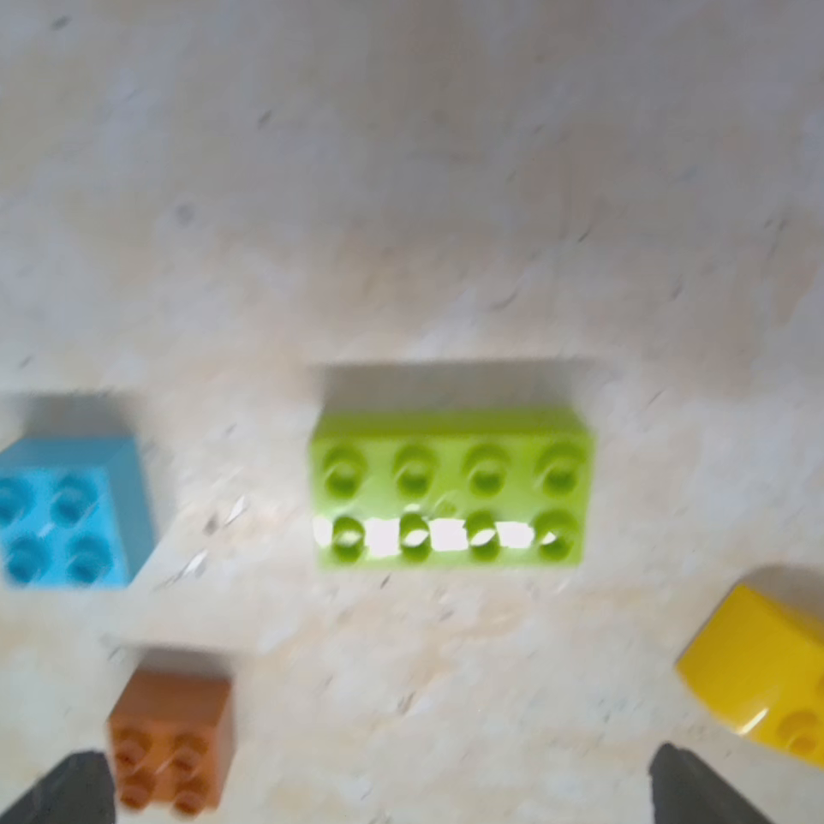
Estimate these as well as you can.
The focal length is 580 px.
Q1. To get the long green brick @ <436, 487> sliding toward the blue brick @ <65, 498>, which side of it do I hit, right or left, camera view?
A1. right

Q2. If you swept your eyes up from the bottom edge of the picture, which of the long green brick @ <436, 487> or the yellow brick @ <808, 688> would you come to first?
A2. the yellow brick

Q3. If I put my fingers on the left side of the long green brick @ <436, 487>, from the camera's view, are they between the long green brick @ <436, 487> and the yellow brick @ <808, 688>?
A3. no

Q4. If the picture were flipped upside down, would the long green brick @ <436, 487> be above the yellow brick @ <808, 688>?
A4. no

